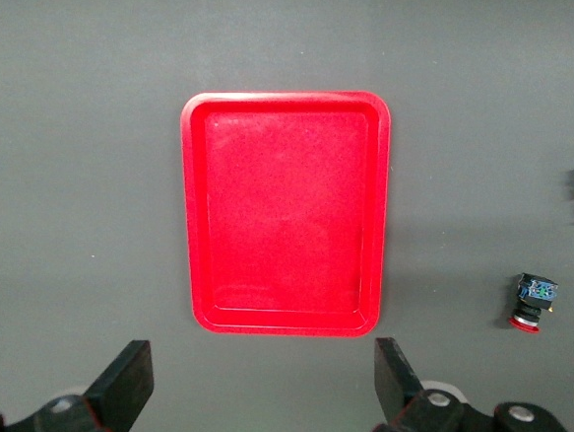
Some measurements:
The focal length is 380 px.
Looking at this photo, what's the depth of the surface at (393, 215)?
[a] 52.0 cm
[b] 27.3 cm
[a]
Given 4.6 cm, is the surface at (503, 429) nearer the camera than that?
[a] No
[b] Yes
[a]
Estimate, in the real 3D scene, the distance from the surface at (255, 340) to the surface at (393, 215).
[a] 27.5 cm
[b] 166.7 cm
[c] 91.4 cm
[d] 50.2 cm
[a]
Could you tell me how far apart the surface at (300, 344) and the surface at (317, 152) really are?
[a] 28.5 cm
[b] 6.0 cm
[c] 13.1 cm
[a]
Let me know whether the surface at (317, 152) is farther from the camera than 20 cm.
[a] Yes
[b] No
[a]
